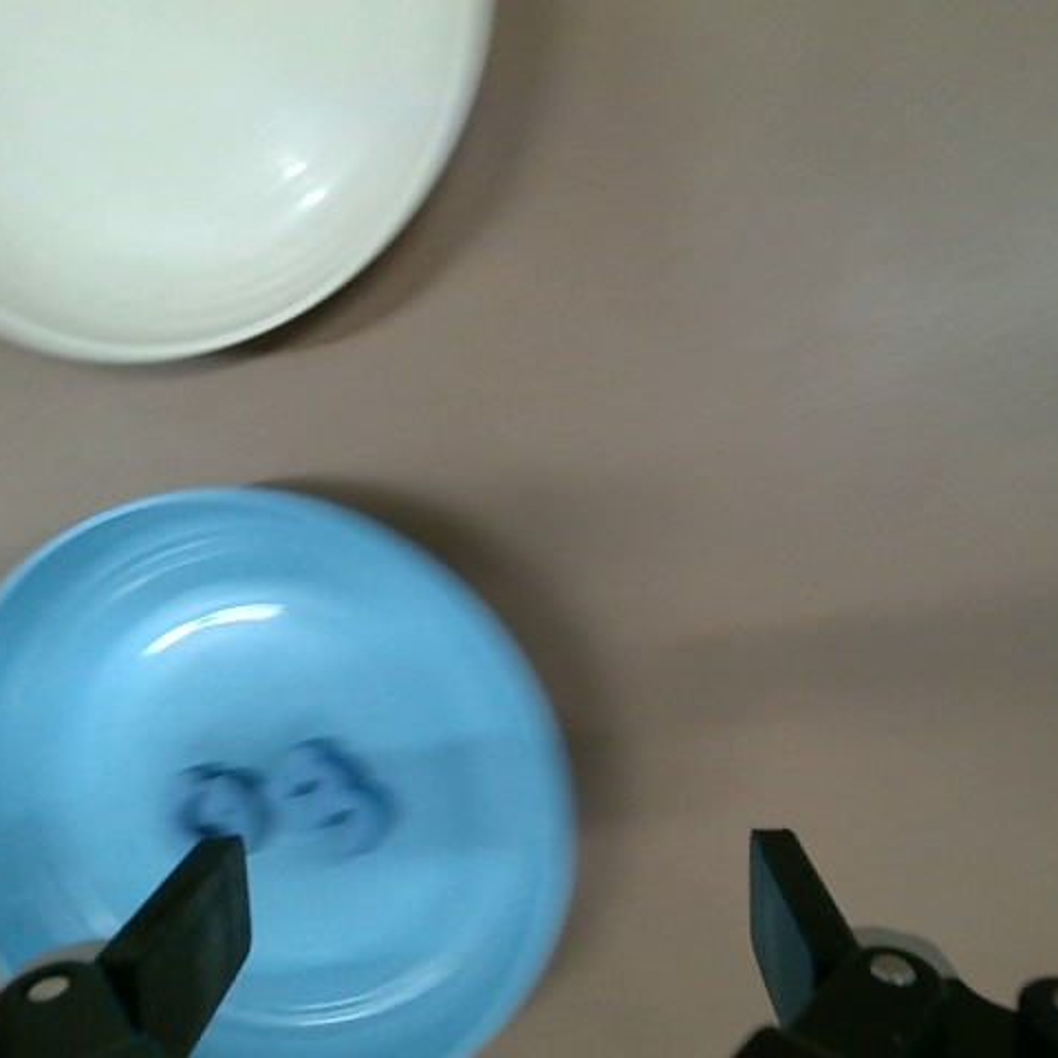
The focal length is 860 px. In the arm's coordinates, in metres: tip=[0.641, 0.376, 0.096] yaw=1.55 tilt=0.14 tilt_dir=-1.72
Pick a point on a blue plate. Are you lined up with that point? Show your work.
Blue plate: pixel (247, 662)
Spot straight below the gripper: (565, 698)
Gap right in the image ≈ -0.095 m
Gap up in the image ≈ 0.012 m
Image right, in the arm's axes = (cos(yaw), sin(yaw)) = (cos(1.55), sin(1.55)) = (0.021, 1.000)
Image up, in the arm's axes = (-sin(yaw), cos(yaw)) = (-1.000, 0.021)
Move = gap right × image right + gap up × image up = -0.095 × (0.021, 1.000) + 0.012 × (-1.000, 0.021) = (-0.014, -0.095) m
Target = tip + move = (0.641, 0.376) + (-0.014, -0.095) = (0.627, 0.281) m
Length of the move = √((-0.014)² + (-0.095)²) = 0.096 m
Lined up (within 0.02 m)? 0.096 ≥ 0.02, so no
